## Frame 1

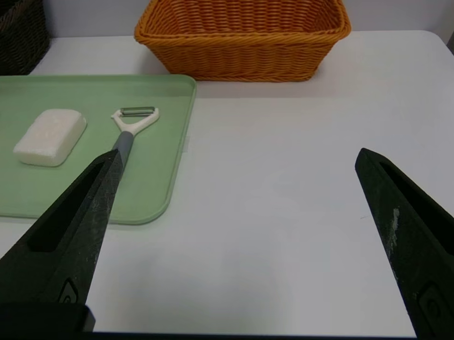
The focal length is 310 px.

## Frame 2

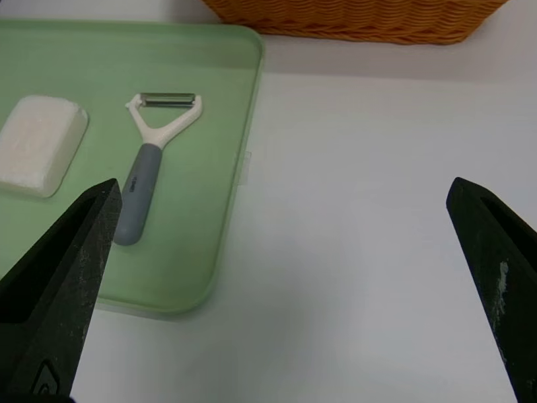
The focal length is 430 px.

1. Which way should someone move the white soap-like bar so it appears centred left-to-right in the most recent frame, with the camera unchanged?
Right.
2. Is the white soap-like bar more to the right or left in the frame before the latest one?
Left.
